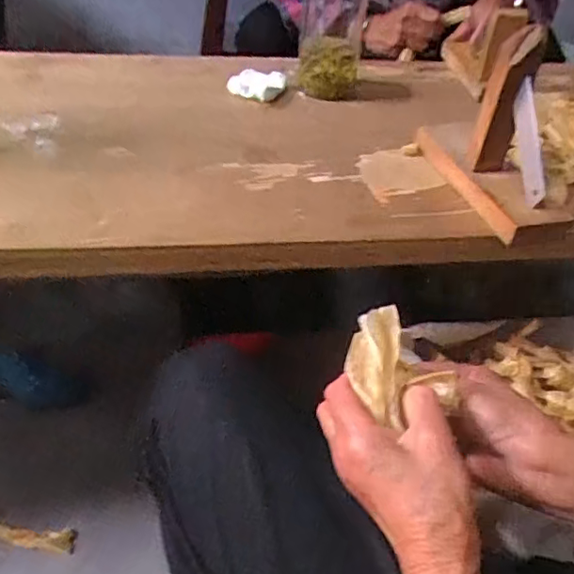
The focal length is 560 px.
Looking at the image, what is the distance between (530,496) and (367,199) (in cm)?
27.2

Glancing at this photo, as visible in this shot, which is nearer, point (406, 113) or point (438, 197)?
point (438, 197)

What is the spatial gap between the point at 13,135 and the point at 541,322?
1.799 ft

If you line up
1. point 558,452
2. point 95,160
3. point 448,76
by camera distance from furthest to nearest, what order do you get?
point 448,76 → point 95,160 → point 558,452

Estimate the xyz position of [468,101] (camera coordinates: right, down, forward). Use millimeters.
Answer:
(217, -223, 676)

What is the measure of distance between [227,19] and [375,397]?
1.370 meters

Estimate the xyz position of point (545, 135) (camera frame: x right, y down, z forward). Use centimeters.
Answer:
(26.8, -15.8, 58.5)

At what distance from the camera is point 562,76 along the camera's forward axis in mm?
729

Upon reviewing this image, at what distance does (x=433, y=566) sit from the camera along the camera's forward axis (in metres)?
0.275

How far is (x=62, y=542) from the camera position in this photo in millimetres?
696

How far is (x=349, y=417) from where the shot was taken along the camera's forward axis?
326 millimetres

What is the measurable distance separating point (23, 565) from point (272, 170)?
558 millimetres

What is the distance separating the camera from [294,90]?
2.095ft

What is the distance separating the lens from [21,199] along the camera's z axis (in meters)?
0.459

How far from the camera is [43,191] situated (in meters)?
0.471

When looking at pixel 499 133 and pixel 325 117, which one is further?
pixel 325 117

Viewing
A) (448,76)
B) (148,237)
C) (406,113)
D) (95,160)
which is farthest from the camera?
(448,76)

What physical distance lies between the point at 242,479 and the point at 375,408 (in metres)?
0.101

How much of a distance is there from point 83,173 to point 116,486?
0.428 m

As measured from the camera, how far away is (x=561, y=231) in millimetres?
466

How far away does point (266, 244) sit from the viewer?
44.4 centimetres

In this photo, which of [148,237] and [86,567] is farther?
[86,567]

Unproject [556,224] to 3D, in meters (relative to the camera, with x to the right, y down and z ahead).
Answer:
(0.219, -0.051, 0.457)
